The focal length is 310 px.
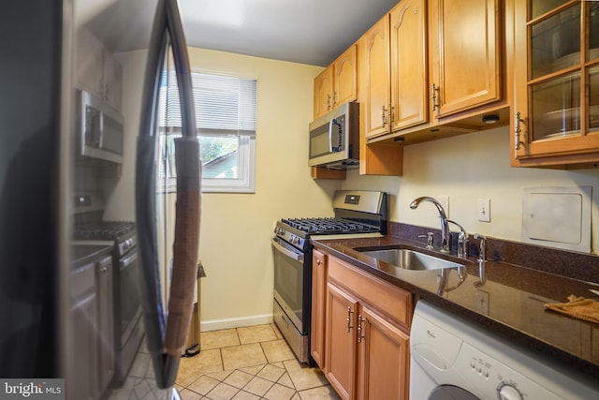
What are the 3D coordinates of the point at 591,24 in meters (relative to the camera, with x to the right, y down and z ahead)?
(0.85, -0.51, 0.90)

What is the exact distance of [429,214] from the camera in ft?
6.18

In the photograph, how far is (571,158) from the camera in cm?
94

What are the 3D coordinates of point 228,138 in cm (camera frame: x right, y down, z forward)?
(-62, -54, 271)

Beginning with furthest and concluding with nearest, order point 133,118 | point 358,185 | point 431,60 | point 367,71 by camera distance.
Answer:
point 358,185 > point 367,71 > point 431,60 > point 133,118

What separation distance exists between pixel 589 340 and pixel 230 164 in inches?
97.8

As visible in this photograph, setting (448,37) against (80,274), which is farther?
(448,37)

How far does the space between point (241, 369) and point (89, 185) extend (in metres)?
1.96

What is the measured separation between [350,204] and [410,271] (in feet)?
4.57

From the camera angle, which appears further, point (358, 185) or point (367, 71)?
point (358, 185)

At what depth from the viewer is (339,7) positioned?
1992 mm

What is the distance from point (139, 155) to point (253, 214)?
2207mm

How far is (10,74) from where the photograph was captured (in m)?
0.44

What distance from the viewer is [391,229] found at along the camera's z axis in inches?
86.4

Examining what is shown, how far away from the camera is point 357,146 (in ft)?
6.90

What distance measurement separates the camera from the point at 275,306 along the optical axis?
274 centimetres

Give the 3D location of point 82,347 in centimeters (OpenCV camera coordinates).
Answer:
(-34, 23, 48)

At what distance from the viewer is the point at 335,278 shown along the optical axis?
1.73m

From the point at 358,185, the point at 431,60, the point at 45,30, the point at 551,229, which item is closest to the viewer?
the point at 45,30

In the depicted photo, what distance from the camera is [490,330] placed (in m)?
0.79

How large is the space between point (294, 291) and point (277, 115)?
1545 millimetres

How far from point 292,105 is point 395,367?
2.28m
